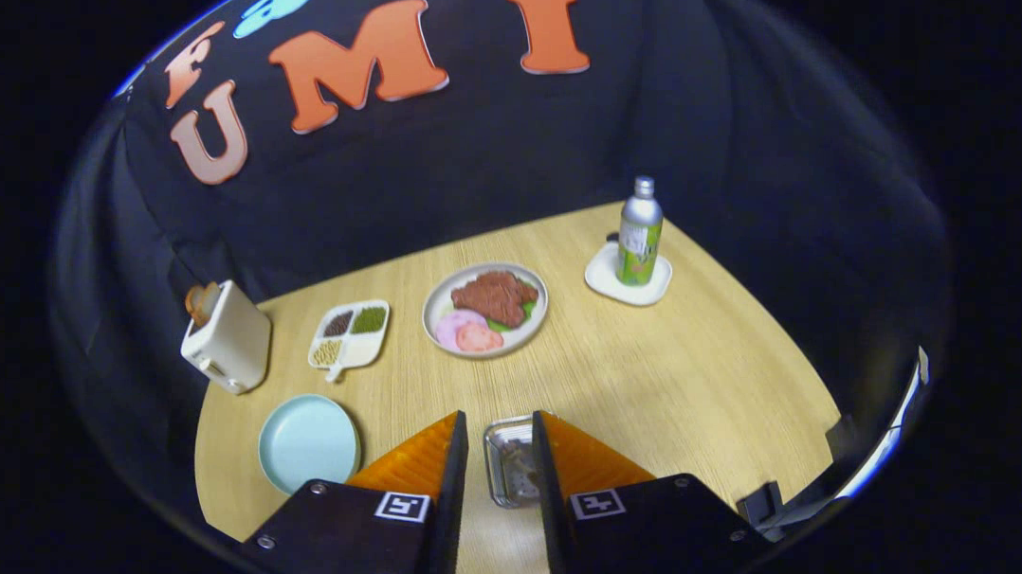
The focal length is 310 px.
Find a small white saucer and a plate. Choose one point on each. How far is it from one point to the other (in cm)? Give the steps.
Small white saucer: at (601, 268), depth ≈ 52.7 cm
Plate: at (441, 328), depth ≈ 47.7 cm
Gap in the image plane ≈ 29.4 cm
Depth gap = 52.7 - 47.7 = 5.0 cm
Straight-line distance = √(gap in the image plane² + depth gap²) = √(29.4² + 5.0²) = 29.8 cm
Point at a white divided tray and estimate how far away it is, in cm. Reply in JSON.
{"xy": [357, 344], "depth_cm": 49.6}
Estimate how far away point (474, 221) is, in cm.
76.8
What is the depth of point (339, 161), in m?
0.601
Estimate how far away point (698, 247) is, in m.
0.530
